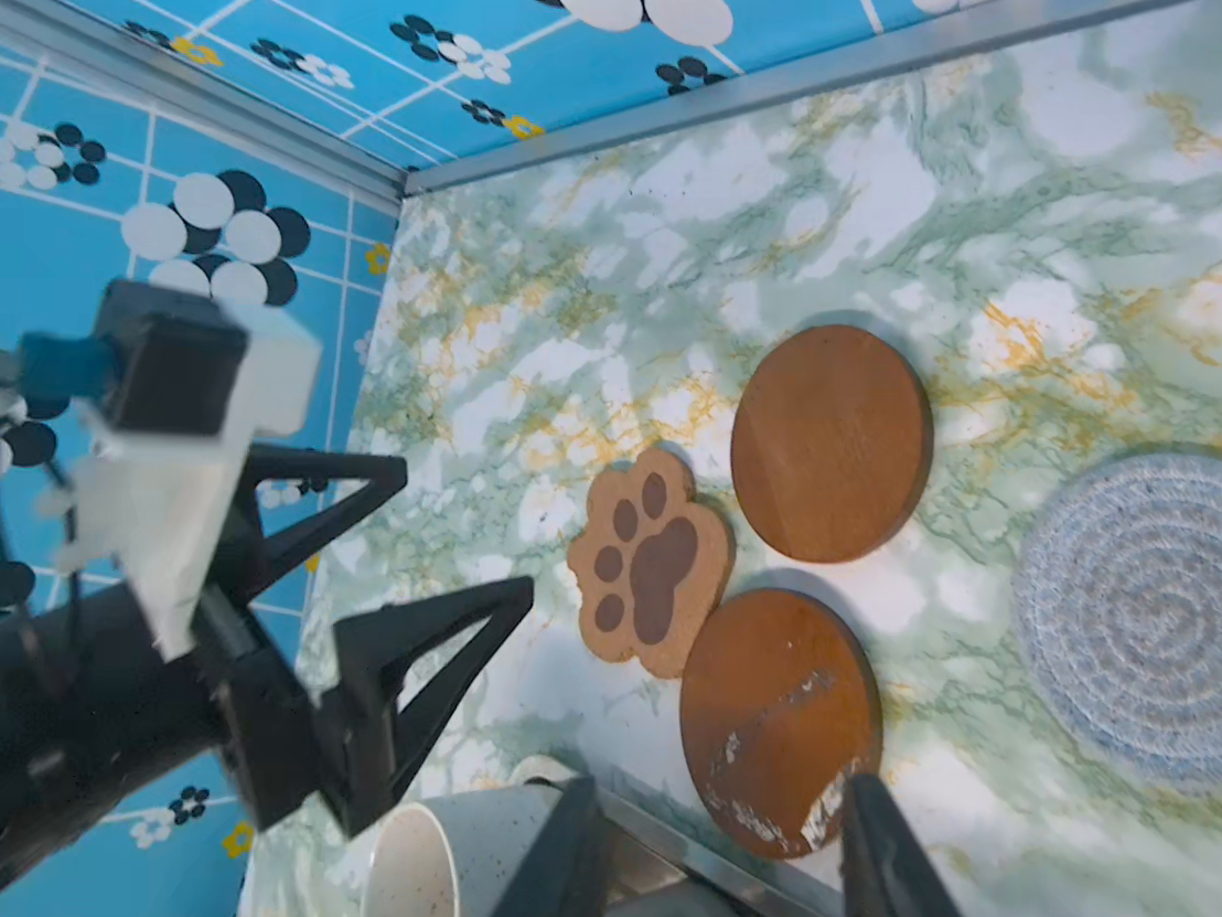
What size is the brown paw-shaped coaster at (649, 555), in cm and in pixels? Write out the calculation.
Actual span ~ 11.3 cm
Edges: (614, 661), (682, 464)
Span in pixels = sqrt((682 - 614)**2 + (661 - 464)**2) = 208 px
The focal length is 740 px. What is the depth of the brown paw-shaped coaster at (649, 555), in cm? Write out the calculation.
Depth = focal length * actual span / span in pixels = 740 * 11.3 / 208 = 40.2 cm
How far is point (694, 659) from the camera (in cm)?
38.1
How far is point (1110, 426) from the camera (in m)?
0.290
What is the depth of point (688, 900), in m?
0.341
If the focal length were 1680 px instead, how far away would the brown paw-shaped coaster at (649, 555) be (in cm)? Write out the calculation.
Depth = focal length * actual span / span in pixels = 1680 * 11.3 / 208 = 91.3 cm
